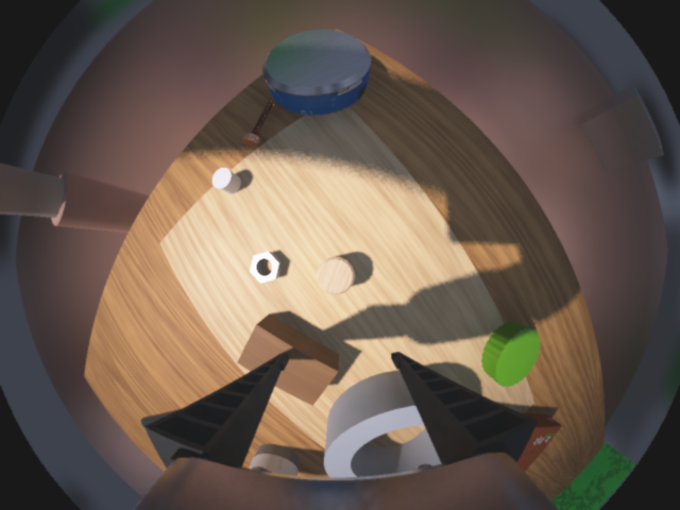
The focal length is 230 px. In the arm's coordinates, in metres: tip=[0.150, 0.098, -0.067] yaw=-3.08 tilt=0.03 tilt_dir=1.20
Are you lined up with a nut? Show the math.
Nut: pixel (258, 267)
Where the gripper would land: (340, 341)
Offset right in the picture ≈ -0.058 m
Offset up in the picture ≈ 0.056 m
Picture right, in the arm's axes = (cos(yaw), sin(yaw)) = (cos(-3.08), sin(-3.08)) = (-0.998, -0.062)
Picture up, in the arm's axes = (-sin(yaw), cos(yaw)) = (0.062, -0.998)
Move = offset right × picture right + offset up × picture up = -0.058 × (-0.998, -0.062) + 0.056 × (0.062, -0.998) = (0.061, -0.052) m
New position = tip + move = (0.150, 0.098) + (0.061, -0.052) = (0.211, 0.046) m
Length of the move = √(0.061² + (-0.052)²) = 0.080 m
Lined up (within 0.02 m)? 0.080 ≥ 0.02, so no
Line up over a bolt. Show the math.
Bolt: pixel (253, 137)
Where the gripper would land: (340, 341)
Offset right in the picture ≈ -0.063 m
Offset up in the picture ≈ 0.153 m
Picture right, in the arm's axes = (cos(yaw), sin(yaw)) = (cos(-3.08), sin(-3.08)) = (-0.998, -0.062)
Picture up, in the arm's axes = (-sin(yaw), cos(yaw)) = (0.062, -0.998)
Move = offset right × picture right + offset up × picture up = -0.063 × (-0.998, -0.062) + 0.153 × (0.062, -0.998) = (0.072, -0.149) m
New position = tip + move = (0.150, 0.098) + (0.072, -0.149) = (0.222, -0.051) m
Length of the move = √(0.072² + (-0.149)²) = 0.165 m
Lined up already (within 0.02 m)? 0.165 ≥ 0.02, so no
